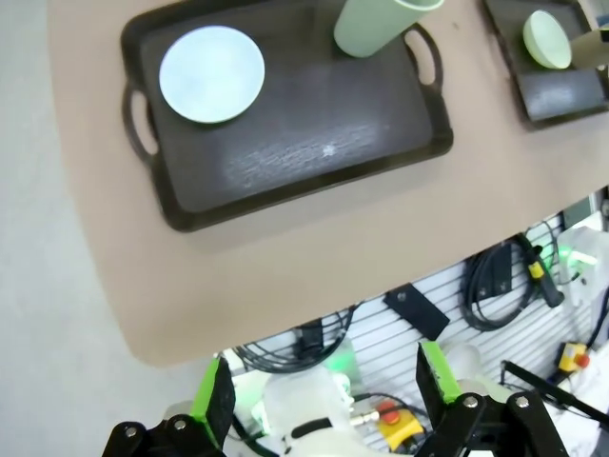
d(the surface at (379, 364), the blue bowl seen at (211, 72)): 578 millimeters
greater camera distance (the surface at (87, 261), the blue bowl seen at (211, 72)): the surface at (87, 261)
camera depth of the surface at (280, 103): 417 millimeters
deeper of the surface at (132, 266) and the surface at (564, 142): the surface at (564, 142)
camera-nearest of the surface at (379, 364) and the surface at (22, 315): the surface at (379, 364)
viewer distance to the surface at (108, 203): 365 millimeters
